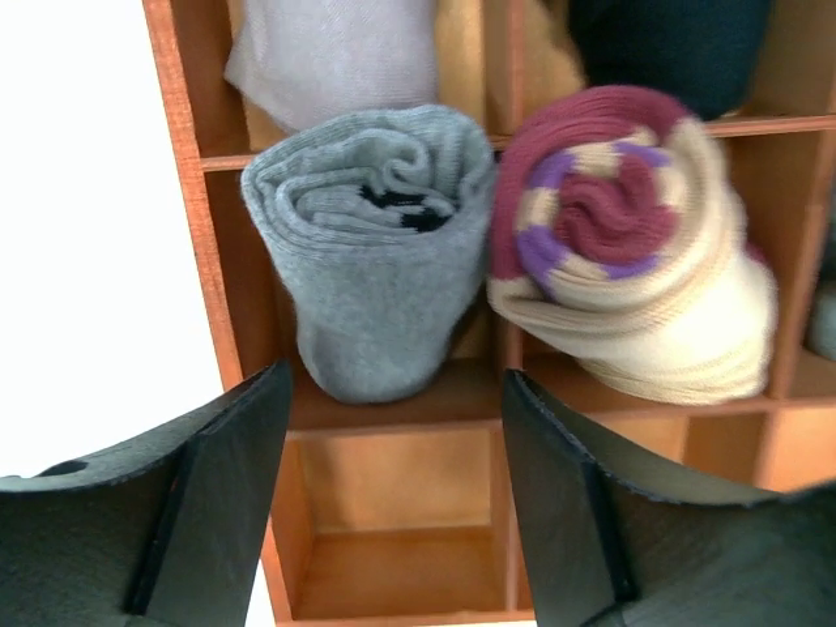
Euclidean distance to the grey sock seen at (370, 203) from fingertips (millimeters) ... 53
